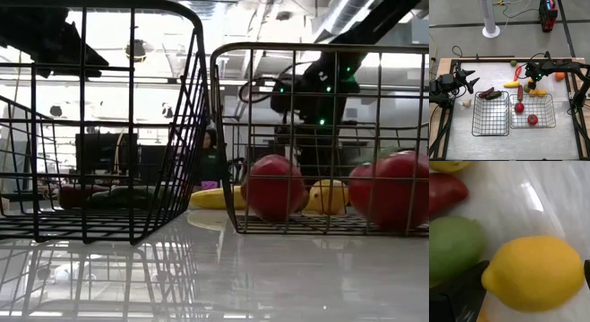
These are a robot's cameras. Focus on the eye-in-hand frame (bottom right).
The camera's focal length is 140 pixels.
Q: Depth to the yellow lemon at (533, 272), please. In mm, please. Just the number.
A: 87
Q: How big is the sideways gap from the hand to the yellow lemon at (533, 272), and which way (mm)?
A: 3 to the left
